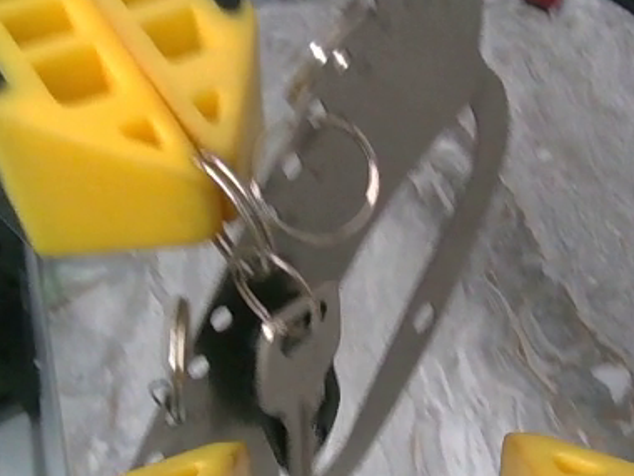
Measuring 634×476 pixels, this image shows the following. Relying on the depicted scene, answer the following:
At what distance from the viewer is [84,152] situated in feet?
0.330

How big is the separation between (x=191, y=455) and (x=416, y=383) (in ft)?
0.969

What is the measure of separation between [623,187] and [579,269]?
3.00 inches

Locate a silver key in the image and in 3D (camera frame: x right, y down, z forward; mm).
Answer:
(287,353), at (-5, 21, 121)

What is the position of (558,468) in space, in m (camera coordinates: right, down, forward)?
(0.030, 0.028, 0.079)

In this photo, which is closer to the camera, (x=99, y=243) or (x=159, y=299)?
(x=99, y=243)

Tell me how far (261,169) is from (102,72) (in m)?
0.030

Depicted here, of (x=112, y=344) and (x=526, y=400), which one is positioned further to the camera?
(x=112, y=344)

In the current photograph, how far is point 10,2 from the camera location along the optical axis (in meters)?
0.108

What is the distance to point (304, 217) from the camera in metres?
0.117

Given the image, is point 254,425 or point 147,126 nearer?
point 147,126

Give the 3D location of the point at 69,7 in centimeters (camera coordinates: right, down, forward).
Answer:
(-4.1, -3.8, 11.1)

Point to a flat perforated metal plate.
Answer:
(417, 55)

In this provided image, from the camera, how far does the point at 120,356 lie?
1.422 ft

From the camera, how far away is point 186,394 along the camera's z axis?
118 millimetres

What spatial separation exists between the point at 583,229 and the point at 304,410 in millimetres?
325

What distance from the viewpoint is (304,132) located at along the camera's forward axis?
0.362ft

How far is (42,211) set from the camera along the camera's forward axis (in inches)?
4.35

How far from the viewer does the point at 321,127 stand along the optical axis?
11.2 centimetres
